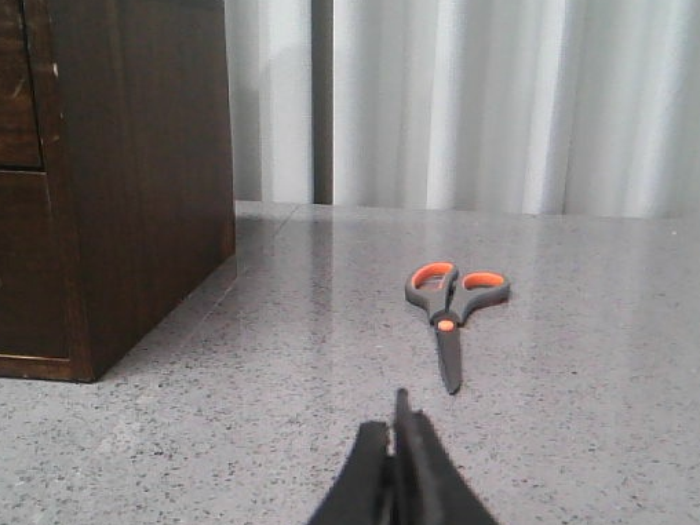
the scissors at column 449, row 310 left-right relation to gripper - right
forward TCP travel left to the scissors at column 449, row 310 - 333 millimeters
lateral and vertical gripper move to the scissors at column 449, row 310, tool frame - right: 39 millimeters, down: 110 millimeters
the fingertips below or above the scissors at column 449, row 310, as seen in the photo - below
